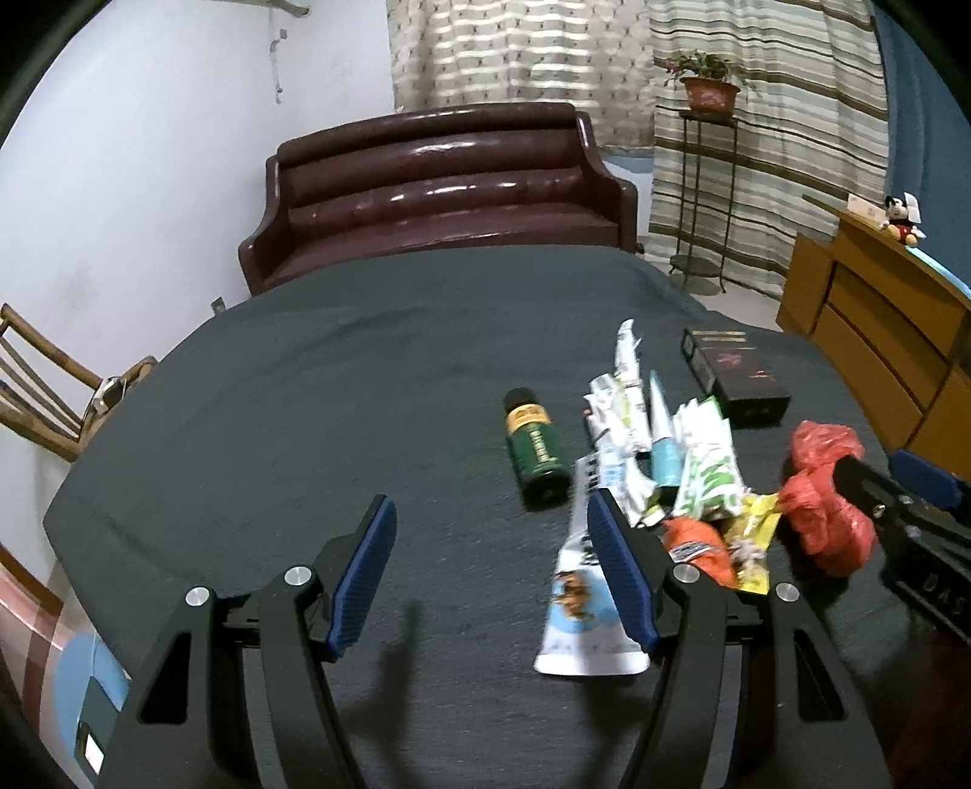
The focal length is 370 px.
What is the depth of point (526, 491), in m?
0.175
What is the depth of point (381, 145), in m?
1.576
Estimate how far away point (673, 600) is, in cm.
6.6
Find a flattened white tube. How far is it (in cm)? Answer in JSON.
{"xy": [582, 612], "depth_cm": 12.5}
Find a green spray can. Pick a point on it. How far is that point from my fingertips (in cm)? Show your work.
Where the fingertips would meet: at (490, 505), depth ≈ 13.1 cm
Green spray can: at (533, 448), depth ≈ 17.7 cm
Forward = object depth − fingertip depth = 17.7 − 13.1 = 4.6 cm
Right of the fingertips ≈ 2.0 cm
Down from the fingertips ≈ -1.6 cm
Straight-line distance = √(forward² + right² + down²) = √(4.6² + 2.0² + (-1.6)²) = 5.3 cm
